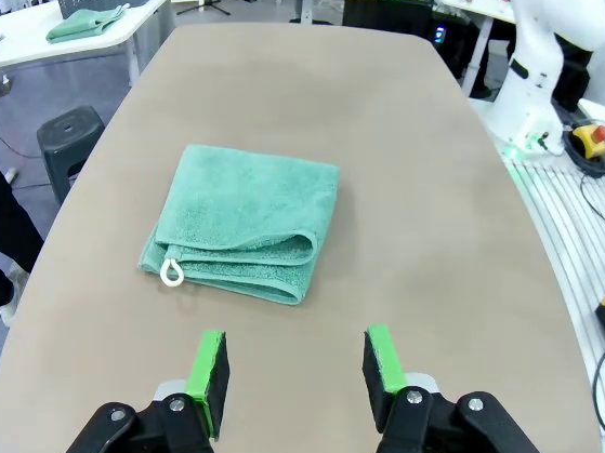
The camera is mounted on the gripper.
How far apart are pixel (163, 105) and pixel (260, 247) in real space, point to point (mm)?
343
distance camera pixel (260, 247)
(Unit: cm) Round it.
37
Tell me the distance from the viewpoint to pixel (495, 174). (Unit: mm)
514
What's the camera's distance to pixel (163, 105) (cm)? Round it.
58
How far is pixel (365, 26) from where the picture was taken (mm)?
1761
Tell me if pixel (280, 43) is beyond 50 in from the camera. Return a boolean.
false
